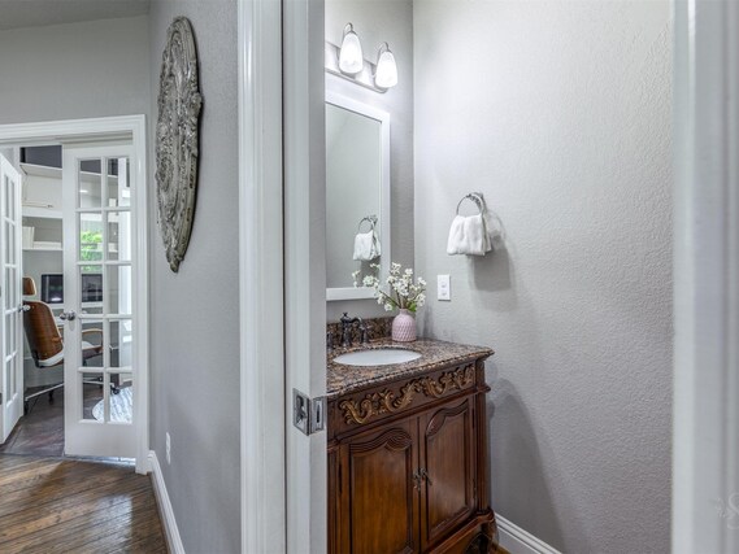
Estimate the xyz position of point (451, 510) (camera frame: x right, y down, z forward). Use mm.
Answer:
(326, 929, 1551)

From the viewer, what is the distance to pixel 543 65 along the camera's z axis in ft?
5.34

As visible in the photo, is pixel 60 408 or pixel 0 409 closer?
pixel 0 409

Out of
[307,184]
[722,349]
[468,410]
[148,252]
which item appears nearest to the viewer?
[722,349]

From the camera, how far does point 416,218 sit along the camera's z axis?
220 centimetres

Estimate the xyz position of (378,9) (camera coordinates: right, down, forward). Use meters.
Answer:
(0.05, -1.41, 2.05)

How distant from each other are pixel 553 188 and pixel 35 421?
13.3 ft

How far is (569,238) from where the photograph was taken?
1.56 m

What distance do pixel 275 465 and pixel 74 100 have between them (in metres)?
2.68

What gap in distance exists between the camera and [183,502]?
151 centimetres

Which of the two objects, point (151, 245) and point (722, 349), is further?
point (151, 245)

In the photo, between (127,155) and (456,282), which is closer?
(456,282)

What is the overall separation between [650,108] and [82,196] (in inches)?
121

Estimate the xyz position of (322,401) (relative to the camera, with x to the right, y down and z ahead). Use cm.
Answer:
(-9, 25, 77)

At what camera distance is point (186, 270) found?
1493 mm

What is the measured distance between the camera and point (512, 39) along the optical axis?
5.71 feet

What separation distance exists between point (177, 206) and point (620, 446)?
1.85 metres

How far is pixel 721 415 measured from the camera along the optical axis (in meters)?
0.26

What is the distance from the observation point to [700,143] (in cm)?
26

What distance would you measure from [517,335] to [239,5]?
5.10 feet

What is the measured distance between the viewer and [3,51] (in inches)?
95.2

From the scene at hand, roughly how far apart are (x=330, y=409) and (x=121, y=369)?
204 cm

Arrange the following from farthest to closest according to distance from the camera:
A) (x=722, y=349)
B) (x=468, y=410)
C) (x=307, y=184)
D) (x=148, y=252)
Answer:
(x=148, y=252) → (x=468, y=410) → (x=307, y=184) → (x=722, y=349)
